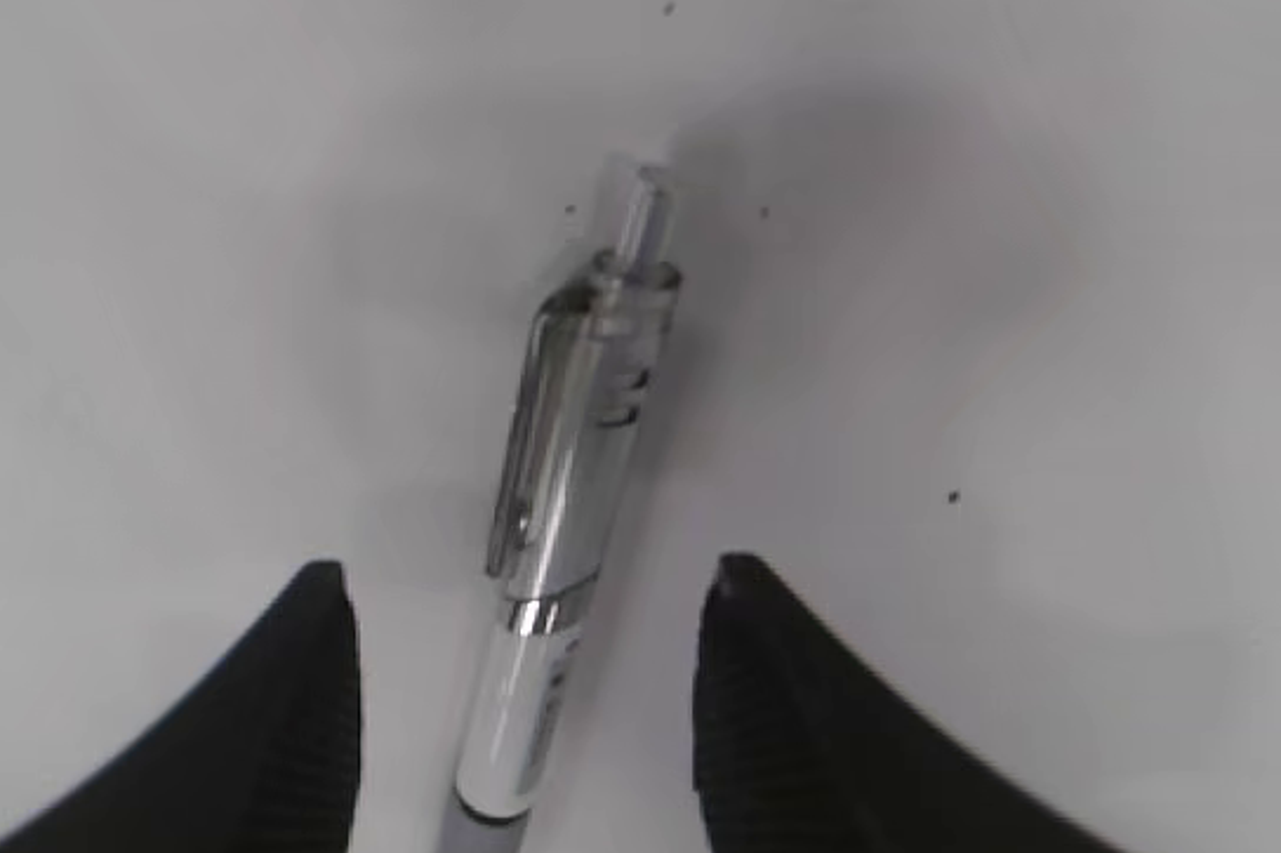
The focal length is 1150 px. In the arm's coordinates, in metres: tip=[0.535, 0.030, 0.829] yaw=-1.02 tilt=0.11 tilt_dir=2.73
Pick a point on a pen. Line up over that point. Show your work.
Pen: at (599, 335)
Where the gripper would land: (536, 468)
Error right in the picture ≈ 0.007 m
Error up in the picture ≈ 0.018 m
Picture right, in the arm's axes = (cos(yaw), sin(yaw)) = (cos(-1.02), sin(-1.02)) = (0.523, -0.852)
Picture up, in the arm's axes = (-sin(yaw), cos(yaw)) = (0.852, 0.523)
Move = error right · picture right + error up · picture up = 0.007 · (0.523, -0.852) + 0.018 · (0.852, 0.523) = (0.019, 0.003) m
Goal = tip + move = (0.535, 0.030) + (0.019, 0.003) = (0.554, 0.033) m
Distance to move = √(0.019² + 0.003²) = 0.019 m
Lined up already (within 0.02 m)? 0.019 < 0.02, so yes
